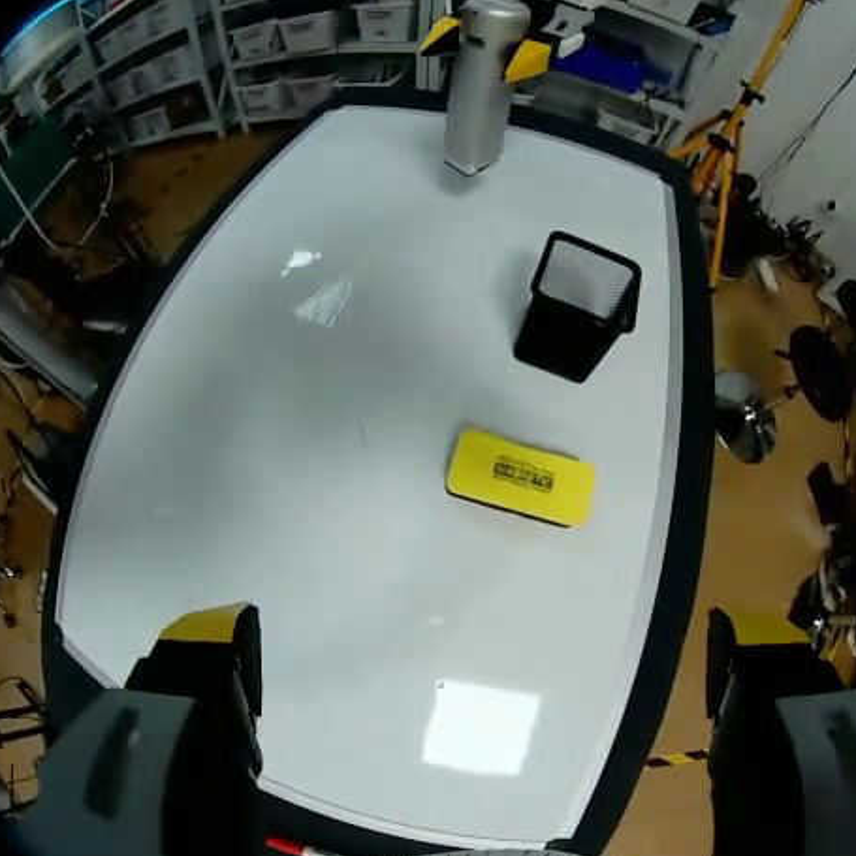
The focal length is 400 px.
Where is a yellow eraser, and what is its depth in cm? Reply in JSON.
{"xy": [497, 471], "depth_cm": 29.2}
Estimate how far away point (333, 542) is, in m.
0.29
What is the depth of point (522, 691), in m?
0.27
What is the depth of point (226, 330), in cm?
33.0
